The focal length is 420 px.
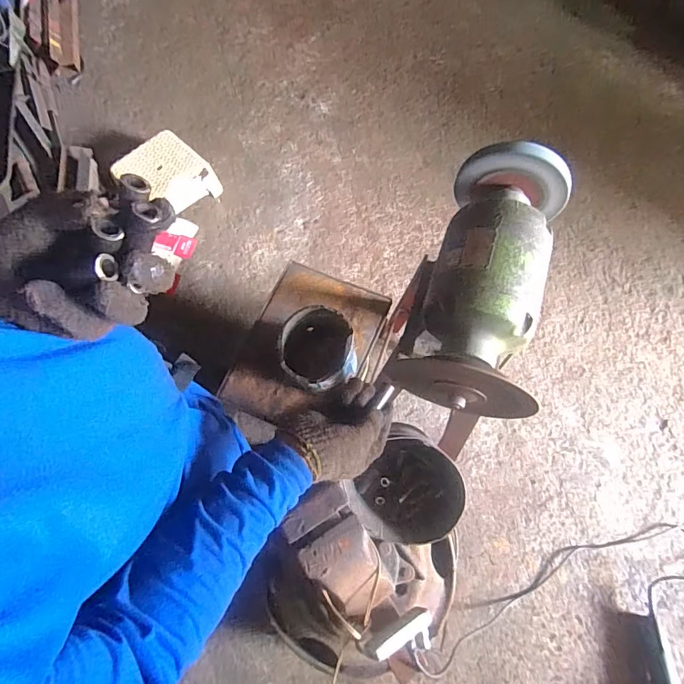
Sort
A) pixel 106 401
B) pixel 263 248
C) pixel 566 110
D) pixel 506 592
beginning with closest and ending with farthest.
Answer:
pixel 106 401 < pixel 506 592 < pixel 263 248 < pixel 566 110

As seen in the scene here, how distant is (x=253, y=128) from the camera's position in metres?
1.869

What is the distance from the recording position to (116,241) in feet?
1.006

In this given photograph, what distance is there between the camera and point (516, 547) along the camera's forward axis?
1.301 m

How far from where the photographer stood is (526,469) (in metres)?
1.378

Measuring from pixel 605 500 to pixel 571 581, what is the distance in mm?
273

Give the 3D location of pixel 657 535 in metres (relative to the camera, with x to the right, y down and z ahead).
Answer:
(0.984, 0.602, 1.318)

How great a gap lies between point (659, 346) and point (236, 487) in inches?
65.55

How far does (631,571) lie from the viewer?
1287 mm

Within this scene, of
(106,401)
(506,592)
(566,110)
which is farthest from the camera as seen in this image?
(566,110)

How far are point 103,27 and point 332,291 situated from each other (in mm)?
2008

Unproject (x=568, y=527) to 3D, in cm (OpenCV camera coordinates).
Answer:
(71.1, 58.2, 132.7)

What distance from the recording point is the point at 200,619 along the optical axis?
0.377m

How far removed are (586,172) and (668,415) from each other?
1002 mm

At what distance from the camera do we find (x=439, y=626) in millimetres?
1044

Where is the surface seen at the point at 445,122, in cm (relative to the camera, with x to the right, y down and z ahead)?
(46.6, -98.2, 189.6)

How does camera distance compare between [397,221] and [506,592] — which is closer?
[506,592]

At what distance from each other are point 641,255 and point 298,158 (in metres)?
1.440

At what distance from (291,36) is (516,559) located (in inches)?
96.51

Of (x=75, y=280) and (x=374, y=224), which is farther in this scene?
(x=374, y=224)

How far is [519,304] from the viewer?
0.556 m

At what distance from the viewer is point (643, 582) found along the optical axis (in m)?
1.274

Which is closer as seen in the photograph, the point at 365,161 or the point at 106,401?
the point at 106,401
